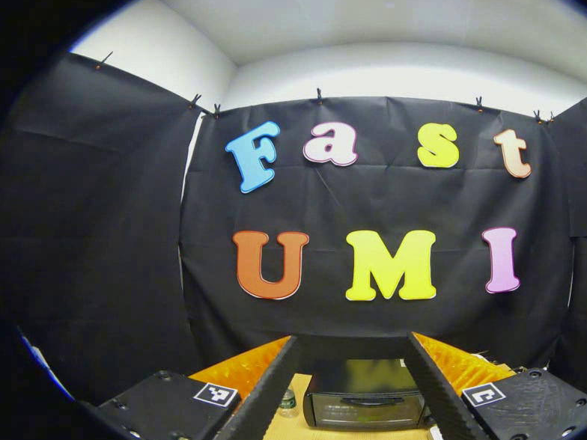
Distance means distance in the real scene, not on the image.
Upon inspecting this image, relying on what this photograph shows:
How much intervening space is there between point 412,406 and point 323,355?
1.591ft

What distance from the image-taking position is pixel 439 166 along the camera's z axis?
0.777 meters

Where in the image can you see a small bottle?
(287, 401)

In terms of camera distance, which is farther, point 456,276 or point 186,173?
point 186,173

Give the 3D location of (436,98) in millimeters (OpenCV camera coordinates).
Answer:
(619, -680, 842)

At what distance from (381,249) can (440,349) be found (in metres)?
0.732

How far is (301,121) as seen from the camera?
97.9cm

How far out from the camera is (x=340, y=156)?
2.931 feet

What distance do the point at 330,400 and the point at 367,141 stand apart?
3.163 ft

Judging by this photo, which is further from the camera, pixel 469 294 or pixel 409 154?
pixel 409 154

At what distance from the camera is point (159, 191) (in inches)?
35.03

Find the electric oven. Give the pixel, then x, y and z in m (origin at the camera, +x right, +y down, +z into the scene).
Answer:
[365, 402], at (0.113, 0.422, 0.334)

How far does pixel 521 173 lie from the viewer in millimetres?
644

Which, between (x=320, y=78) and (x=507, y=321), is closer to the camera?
(x=507, y=321)

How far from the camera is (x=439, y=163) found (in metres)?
0.781

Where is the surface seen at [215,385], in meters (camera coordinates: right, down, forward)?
(-0.039, 0.075, 0.074)

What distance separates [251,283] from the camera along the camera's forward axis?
2.952 feet

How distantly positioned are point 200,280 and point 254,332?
323 millimetres

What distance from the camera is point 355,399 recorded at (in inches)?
13.65
